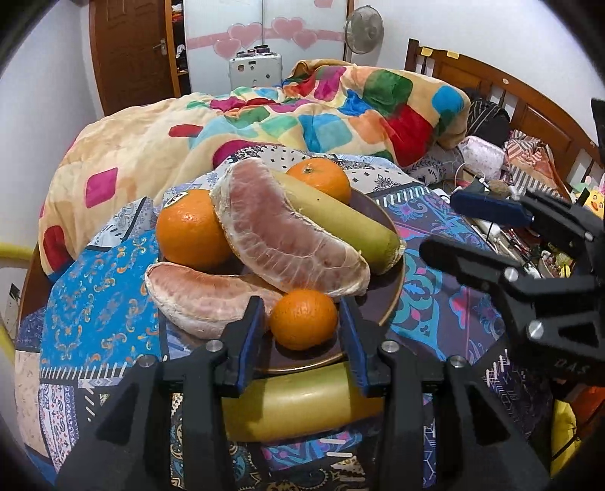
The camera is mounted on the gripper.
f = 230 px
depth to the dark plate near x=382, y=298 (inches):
5.6
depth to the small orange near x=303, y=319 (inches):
4.2
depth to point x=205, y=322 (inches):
4.6
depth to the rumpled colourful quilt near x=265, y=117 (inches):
19.8
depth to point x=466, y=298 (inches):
6.3
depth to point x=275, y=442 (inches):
3.8
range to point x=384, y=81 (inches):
20.1
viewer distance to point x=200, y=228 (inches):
5.6
